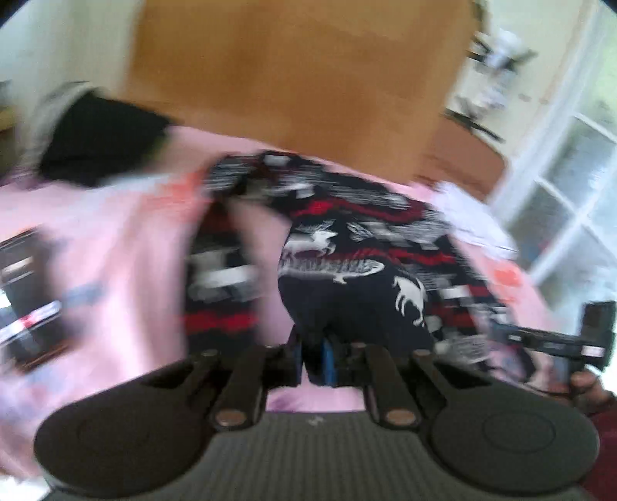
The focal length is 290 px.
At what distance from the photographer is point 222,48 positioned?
17.36 inches

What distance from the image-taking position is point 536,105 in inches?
23.11

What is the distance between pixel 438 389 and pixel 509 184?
3.182 ft

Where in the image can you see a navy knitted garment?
(347, 246)

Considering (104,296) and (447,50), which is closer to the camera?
(104,296)

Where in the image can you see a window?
(570,185)

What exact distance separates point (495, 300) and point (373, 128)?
462 mm

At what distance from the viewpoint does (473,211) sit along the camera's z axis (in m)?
0.625

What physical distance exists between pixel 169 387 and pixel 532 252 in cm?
94.5

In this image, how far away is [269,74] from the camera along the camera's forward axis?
1.651 ft

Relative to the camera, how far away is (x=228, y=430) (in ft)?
0.180

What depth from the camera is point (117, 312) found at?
0.202 m

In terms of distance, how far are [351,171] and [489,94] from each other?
429 mm

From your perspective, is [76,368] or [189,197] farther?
[189,197]

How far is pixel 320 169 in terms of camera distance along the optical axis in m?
0.513

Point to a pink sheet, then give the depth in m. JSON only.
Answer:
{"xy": [115, 239], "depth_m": 0.250}

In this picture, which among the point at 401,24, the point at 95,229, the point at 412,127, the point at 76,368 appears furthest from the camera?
the point at 412,127

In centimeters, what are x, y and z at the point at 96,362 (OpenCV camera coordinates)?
(-16.6, 7.5, 16.6)

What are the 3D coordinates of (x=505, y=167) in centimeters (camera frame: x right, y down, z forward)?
(60.7, -30.9, 73.0)

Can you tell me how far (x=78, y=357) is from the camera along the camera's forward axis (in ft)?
0.525
